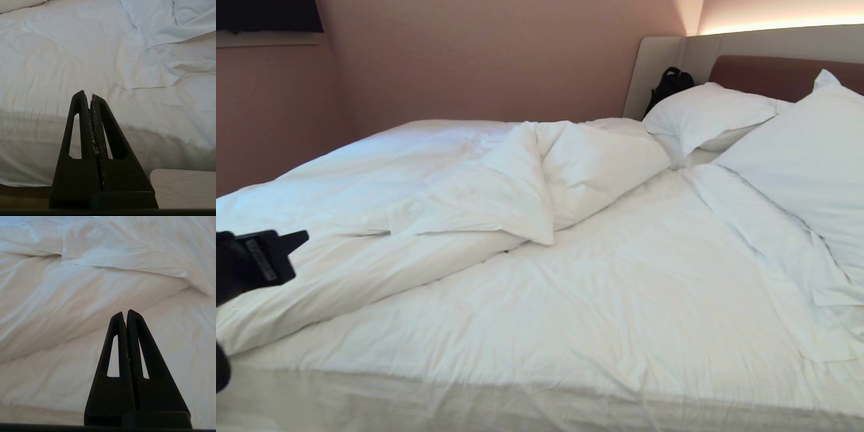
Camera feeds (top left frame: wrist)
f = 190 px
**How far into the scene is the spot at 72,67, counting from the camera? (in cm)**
40.2 cm

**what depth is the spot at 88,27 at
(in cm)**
57.7 cm

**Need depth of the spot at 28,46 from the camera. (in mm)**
455 mm

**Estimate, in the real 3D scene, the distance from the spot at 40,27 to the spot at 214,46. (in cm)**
45.2 cm

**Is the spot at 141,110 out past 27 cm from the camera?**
yes

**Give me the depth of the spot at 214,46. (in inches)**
15.7 in

